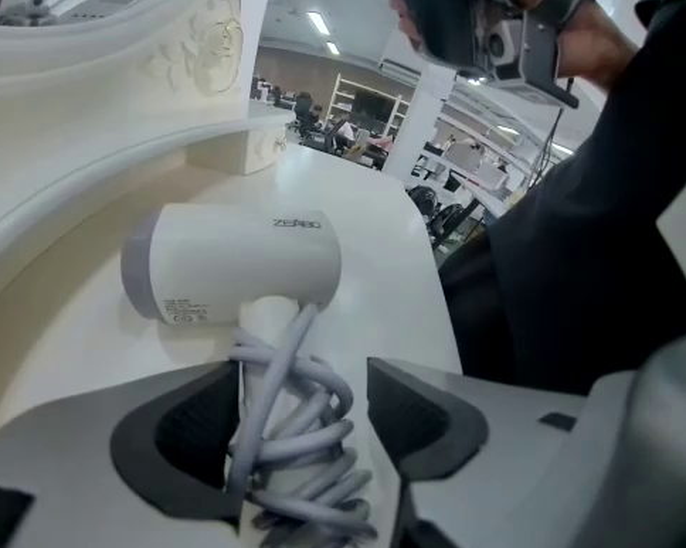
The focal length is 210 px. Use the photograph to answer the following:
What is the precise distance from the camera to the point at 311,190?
0.316 meters

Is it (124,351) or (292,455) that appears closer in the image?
(292,455)

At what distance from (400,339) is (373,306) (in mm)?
36

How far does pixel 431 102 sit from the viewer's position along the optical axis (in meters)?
1.446

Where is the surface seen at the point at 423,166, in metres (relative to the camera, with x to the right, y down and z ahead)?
(0.966, -1.235, 2.291)

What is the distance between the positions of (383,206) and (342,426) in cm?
33.7

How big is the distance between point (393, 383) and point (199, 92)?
0.406 meters

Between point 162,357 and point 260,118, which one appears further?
point 260,118

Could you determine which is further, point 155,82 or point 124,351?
point 155,82

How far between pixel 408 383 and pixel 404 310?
13.4cm

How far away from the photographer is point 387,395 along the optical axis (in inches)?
3.05

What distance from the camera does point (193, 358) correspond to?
10.8 centimetres

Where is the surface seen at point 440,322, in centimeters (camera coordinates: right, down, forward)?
(9.6, 4.8, 20.6)

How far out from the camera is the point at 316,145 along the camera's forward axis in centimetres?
299.9

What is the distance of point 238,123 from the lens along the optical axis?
202mm

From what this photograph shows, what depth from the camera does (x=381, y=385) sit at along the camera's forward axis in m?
0.081

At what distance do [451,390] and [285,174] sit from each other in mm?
364

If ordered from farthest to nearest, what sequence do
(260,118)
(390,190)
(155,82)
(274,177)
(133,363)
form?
(390,190) → (274,177) → (260,118) → (155,82) → (133,363)

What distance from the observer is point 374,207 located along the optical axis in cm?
34.0

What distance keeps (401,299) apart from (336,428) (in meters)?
0.151

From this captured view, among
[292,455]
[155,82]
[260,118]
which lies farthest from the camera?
[260,118]

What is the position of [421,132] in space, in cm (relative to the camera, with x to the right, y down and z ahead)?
(73.8, -123.8, 165.4)

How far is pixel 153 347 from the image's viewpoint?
3.95 inches
